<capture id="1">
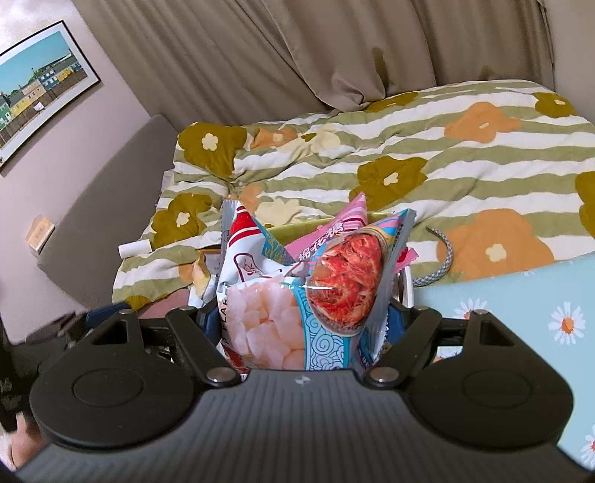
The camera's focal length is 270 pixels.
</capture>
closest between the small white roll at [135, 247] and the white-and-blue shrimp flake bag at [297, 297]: The white-and-blue shrimp flake bag
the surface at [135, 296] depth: 74.3 cm
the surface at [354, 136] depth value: 96.4 cm
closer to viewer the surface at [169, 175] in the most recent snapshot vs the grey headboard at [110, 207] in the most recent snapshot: The grey headboard at [110, 207] in the most recent snapshot
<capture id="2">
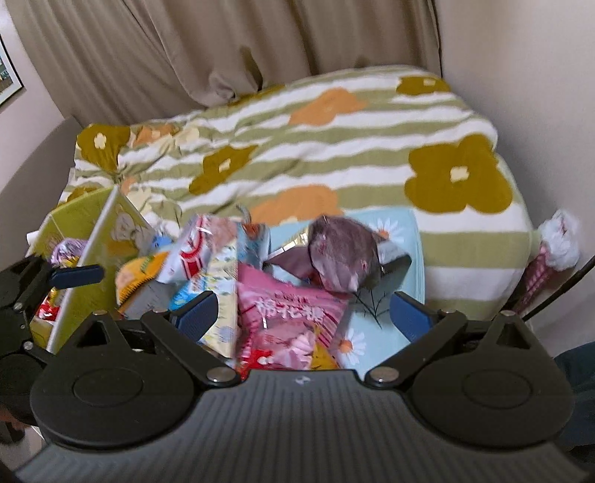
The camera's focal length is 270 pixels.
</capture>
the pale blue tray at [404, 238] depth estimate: 30.1 cm
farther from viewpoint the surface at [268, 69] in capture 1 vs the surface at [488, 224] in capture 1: The surface at [268, 69] in capture 1
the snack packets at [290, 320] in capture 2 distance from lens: 21.9 cm
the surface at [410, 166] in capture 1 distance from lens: 74.4 cm
